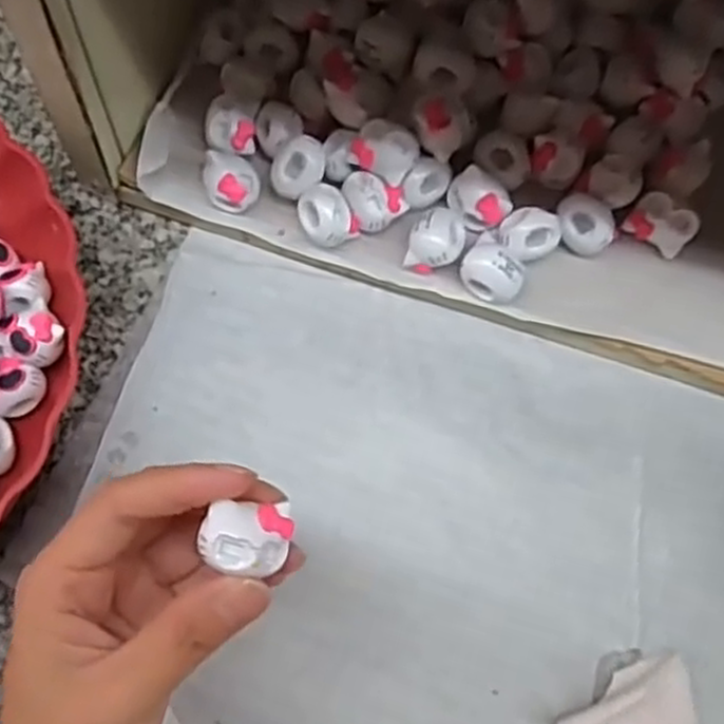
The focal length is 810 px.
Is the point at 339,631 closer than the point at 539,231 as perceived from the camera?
Yes

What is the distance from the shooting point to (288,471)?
0.330 metres

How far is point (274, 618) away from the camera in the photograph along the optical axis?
31.0 cm

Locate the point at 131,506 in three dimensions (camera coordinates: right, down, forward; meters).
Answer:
(-0.065, 0.041, 0.220)

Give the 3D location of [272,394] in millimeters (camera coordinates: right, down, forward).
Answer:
(-39, 14, 344)

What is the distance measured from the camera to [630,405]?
348 millimetres

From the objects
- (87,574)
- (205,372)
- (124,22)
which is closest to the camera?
(87,574)

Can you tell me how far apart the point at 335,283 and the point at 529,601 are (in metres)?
0.156

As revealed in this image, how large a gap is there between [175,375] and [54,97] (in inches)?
4.63

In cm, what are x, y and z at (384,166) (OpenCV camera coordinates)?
(0.8, -7.8, 33.7)

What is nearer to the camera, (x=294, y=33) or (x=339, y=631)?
(x=339, y=631)

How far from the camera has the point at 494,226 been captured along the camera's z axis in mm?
345

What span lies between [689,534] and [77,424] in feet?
0.827

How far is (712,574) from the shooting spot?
0.328 metres

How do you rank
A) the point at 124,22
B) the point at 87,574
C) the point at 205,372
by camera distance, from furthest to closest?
1. the point at 205,372
2. the point at 124,22
3. the point at 87,574

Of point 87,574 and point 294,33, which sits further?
point 294,33

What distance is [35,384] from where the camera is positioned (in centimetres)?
32.0

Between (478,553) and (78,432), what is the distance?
17.2 cm

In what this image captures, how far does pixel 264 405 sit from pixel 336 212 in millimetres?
85

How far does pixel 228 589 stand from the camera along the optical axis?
21.7 cm

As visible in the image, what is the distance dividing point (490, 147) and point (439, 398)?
0.108 meters

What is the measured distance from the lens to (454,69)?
0.348 meters

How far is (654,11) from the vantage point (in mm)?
397
